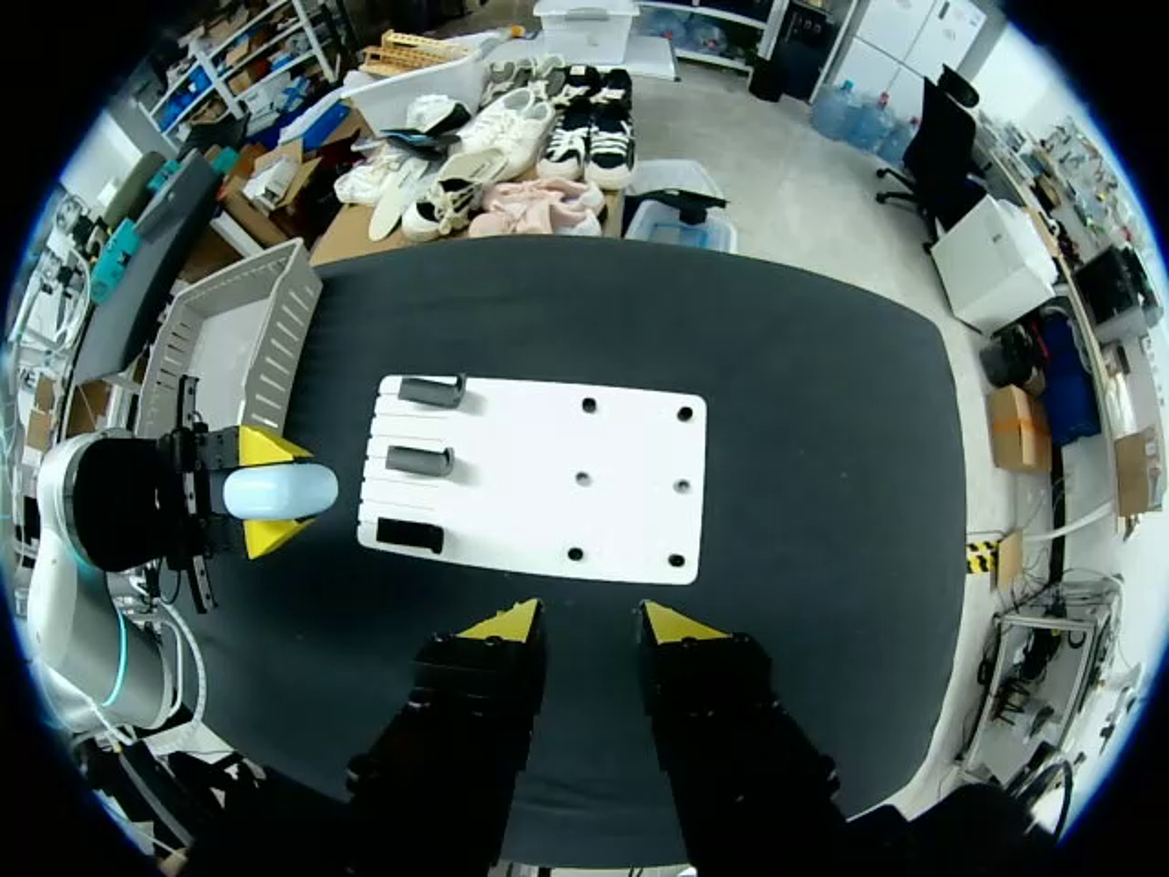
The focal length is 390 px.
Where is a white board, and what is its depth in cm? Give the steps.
Location: (550, 479)
Edge pixels: (526, 572), (539, 383)
Size in pixels = sqrt((539 - 526)^2 + (572 - 383)^2) = 189 px
Real size ≈ 15.8 cm
Distance from the camera = focal length * real size / size in pixels = 390 * 15.8 / 189 = 32.6 cm
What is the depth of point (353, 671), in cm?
28.3
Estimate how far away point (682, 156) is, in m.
1.35
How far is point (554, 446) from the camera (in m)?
0.31
